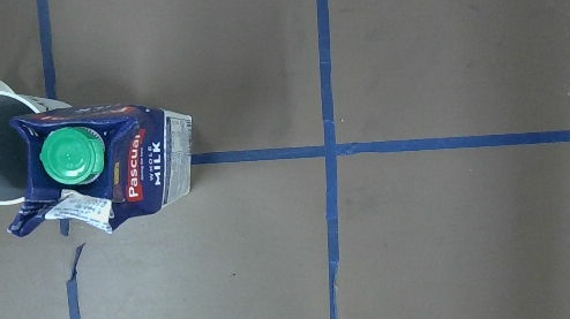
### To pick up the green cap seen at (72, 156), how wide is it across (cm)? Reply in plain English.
To fit around the green cap seen at (72, 156), the fingers should spread 3.4 cm.

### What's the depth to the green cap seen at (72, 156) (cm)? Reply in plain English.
The camera sees the green cap seen at (72, 156) at a depth of 28.9 cm.

